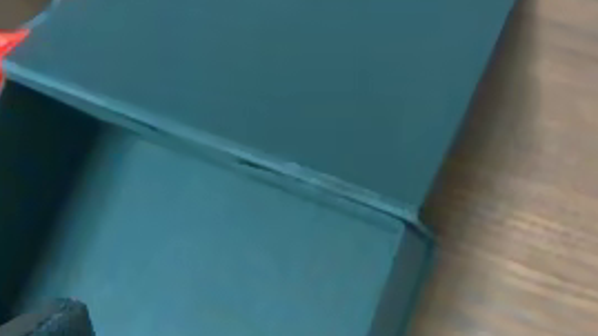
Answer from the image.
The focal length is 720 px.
container visible? Write 1 for yes and 0 for no. Answer: 1
What is the distance between the camera and the surface at (510,268)? Answer: 34.2 cm
